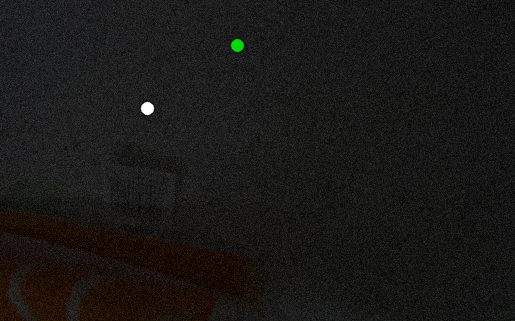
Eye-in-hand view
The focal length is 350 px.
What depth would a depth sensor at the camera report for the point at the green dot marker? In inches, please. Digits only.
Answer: 5.0
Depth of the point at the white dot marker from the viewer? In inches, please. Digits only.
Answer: 5.1
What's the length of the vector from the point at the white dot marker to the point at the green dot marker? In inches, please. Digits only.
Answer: 1.5
